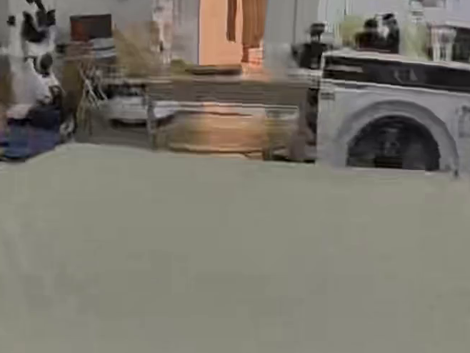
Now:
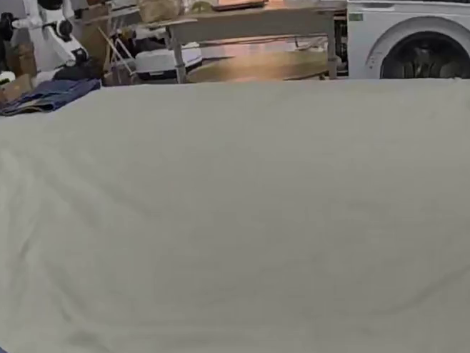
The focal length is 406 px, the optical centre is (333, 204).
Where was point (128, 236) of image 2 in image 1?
[82, 330]
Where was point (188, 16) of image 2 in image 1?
[164, 76]
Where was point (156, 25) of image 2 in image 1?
[132, 78]
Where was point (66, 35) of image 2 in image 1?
[45, 69]
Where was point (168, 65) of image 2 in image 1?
[140, 115]
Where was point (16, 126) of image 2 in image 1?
out of view
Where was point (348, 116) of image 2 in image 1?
[310, 209]
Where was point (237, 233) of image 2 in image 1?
[189, 341]
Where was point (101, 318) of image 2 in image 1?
out of view
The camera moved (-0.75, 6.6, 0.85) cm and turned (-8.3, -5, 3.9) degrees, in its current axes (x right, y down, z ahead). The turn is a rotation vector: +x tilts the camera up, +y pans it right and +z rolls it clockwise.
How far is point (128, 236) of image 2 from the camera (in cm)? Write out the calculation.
Match in image 1: (82, 330)
Lens distortion: too large to triangulate
Estimated depth ≈ 43.2 cm
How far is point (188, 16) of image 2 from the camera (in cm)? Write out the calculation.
Match in image 1: (164, 76)
Lens distortion: too large to triangulate
Estimated depth ≈ 150.4 cm
